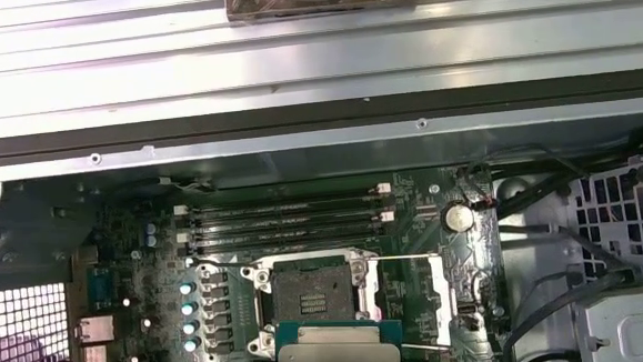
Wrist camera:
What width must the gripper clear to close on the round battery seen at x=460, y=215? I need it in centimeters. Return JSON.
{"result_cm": 2.3}
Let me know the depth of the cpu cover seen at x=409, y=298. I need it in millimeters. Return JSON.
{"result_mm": 324}
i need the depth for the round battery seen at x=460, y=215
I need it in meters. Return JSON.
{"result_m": 0.322}
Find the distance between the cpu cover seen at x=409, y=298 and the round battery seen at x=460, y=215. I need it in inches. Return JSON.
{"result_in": 2.8}
